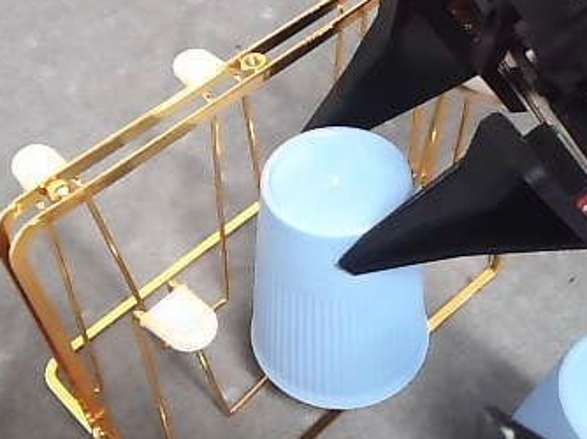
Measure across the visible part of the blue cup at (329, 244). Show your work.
Physical size ≈ 11.9 cm
Endpoints: (317, 131), (348, 408)
Apparent size = √((348 - 317)² + (408 - 131)²) = 279 px
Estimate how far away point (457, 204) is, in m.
0.254
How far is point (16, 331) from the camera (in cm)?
44.4
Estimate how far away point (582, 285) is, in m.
0.431
